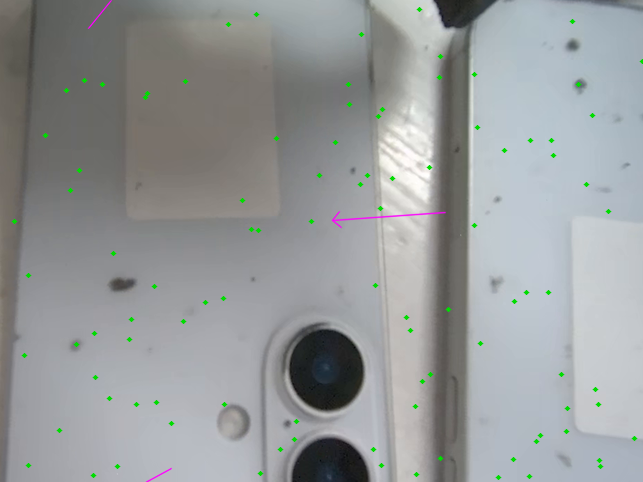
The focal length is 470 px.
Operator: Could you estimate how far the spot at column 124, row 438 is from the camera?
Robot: 82 mm.
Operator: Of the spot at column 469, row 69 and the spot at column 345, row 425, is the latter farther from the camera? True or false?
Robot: False.
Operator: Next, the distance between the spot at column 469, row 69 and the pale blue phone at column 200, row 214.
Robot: 63 mm.
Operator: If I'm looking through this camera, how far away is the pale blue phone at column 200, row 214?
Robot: 96 mm.
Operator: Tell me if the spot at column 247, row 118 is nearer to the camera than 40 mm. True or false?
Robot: False.
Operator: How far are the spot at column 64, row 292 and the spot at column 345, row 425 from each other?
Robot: 60 mm.
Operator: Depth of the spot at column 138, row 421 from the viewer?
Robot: 83 mm.
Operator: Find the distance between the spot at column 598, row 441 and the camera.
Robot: 100 mm.
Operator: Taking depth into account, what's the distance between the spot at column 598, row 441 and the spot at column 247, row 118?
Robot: 89 mm.
